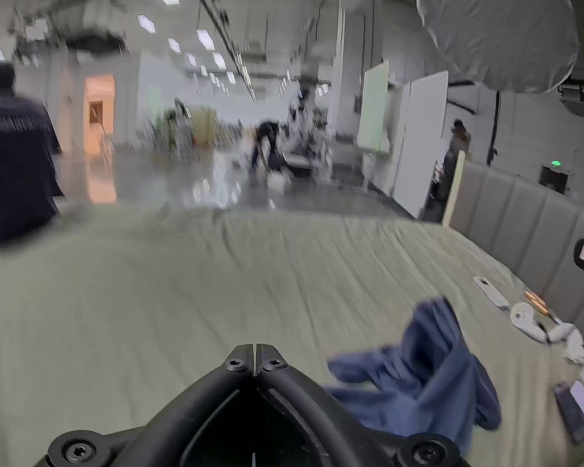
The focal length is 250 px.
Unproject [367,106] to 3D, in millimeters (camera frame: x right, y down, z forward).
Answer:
(1365, -2170, 3959)

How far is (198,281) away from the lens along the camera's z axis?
19.50 inches

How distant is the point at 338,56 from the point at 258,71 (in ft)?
7.660

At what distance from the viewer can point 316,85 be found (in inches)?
237.38

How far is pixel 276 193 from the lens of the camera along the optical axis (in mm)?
3140

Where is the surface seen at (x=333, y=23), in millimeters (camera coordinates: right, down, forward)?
(1281, -5371, 5114)

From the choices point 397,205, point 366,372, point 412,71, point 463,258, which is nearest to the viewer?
point 366,372

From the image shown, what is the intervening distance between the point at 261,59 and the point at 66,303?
7505 millimetres

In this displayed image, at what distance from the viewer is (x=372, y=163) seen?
13.828ft

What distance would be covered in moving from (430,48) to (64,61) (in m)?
9.592

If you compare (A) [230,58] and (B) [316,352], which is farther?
(A) [230,58]

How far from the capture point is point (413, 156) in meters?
2.955

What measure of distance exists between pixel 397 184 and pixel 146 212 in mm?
3328

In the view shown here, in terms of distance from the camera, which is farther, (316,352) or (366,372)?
(316,352)

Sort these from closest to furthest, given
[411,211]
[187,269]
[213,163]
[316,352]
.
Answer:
1. [316,352]
2. [187,269]
3. [411,211]
4. [213,163]

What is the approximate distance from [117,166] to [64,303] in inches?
189.02

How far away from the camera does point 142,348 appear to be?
0.309 metres

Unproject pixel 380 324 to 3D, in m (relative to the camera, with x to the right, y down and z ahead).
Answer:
(0.175, 0.175, 0.462)

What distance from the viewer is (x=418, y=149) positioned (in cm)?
280.0

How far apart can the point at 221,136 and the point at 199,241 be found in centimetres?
619.1

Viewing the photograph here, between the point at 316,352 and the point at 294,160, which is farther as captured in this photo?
the point at 294,160

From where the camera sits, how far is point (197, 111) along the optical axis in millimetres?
5685

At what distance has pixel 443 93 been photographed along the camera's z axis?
7.074 feet
